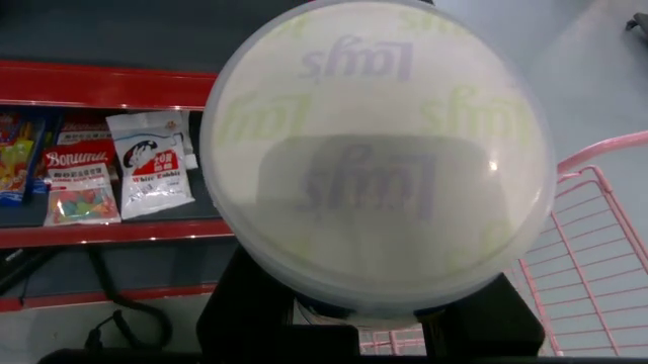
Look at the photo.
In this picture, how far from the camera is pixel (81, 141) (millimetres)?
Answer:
664 millimeters
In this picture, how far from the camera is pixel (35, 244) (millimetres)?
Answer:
646 millimeters
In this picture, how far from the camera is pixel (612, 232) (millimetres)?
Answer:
1438 millimeters
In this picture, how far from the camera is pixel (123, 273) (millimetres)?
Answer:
968 millimeters
